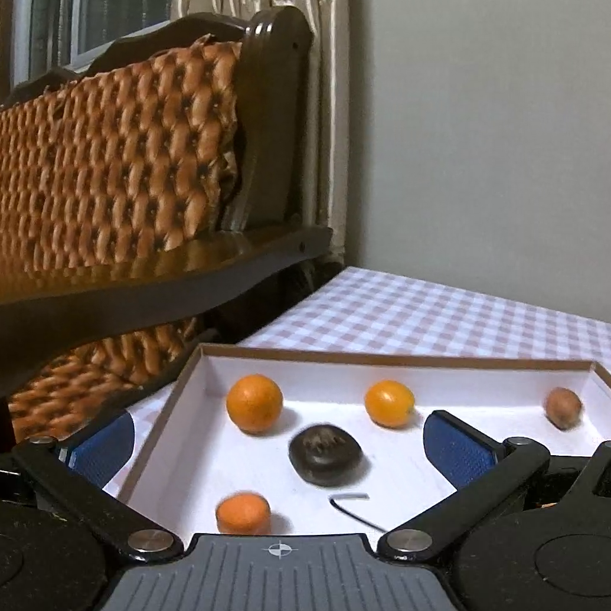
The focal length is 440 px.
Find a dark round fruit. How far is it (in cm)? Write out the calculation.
Location: (327, 456)
Edges: (297, 473), (354, 438)
Span in pixels = sqrt((354 - 297)^2 + (473 - 438)^2) = 67 px
Physical span ≈ 4.0 cm
Depth = focal length * physical span / span in pixels = 440 * 4.0 / 67 = 26.3 cm
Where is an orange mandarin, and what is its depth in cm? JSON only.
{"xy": [254, 404], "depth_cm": 28.8}
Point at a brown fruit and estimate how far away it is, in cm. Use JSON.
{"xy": [563, 408], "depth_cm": 27.9}
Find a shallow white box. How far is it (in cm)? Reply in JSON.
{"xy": [186, 389], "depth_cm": 28.6}
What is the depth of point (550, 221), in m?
0.523
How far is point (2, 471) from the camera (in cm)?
7.8
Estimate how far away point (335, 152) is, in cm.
62.8
